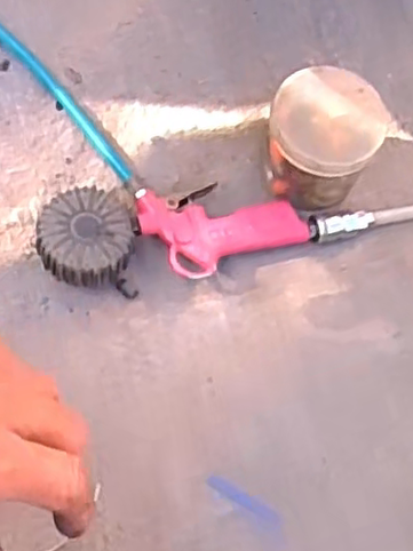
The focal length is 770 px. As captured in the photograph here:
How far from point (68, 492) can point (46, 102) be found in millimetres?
379

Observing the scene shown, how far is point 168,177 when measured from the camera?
0.598 meters

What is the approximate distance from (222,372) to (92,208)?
5.86 inches

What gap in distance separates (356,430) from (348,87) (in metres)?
0.240

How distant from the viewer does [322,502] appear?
1.741ft

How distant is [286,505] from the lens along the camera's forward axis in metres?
0.529

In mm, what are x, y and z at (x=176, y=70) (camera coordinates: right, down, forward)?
(-25, -172, 627)

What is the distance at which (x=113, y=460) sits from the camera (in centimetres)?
53.5

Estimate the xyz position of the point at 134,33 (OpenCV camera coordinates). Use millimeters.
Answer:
(-62, -207, 638)

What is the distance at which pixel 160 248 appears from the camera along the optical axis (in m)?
0.573

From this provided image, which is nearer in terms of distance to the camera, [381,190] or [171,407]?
[171,407]

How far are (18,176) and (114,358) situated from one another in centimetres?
16.0

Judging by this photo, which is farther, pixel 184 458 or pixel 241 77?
pixel 241 77

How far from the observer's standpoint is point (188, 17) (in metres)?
0.649

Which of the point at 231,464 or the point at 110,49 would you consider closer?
the point at 231,464

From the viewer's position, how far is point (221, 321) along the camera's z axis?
22.43 inches

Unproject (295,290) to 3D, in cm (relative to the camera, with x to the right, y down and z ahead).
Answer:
(6.6, 1.0, 58.3)

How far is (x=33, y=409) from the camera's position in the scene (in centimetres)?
31.8

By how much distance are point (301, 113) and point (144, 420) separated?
24.5 cm

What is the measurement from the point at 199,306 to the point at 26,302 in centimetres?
12.6

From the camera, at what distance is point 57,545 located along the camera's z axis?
20.11 inches
